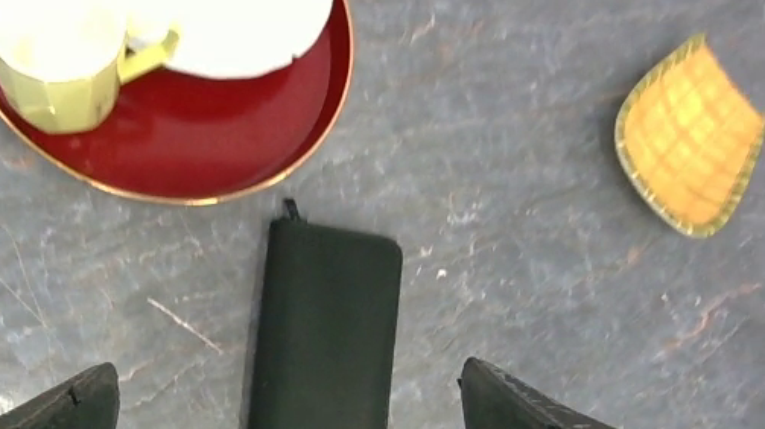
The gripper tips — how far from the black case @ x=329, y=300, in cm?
32
